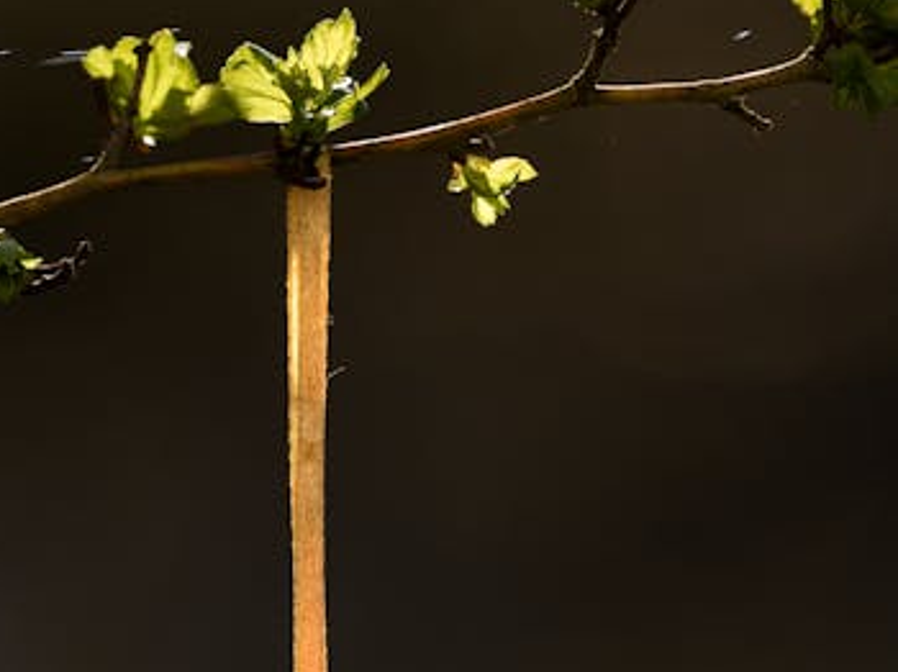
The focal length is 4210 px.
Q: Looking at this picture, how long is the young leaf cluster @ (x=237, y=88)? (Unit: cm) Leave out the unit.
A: 3.1
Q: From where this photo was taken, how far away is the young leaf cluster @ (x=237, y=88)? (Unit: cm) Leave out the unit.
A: 44.4
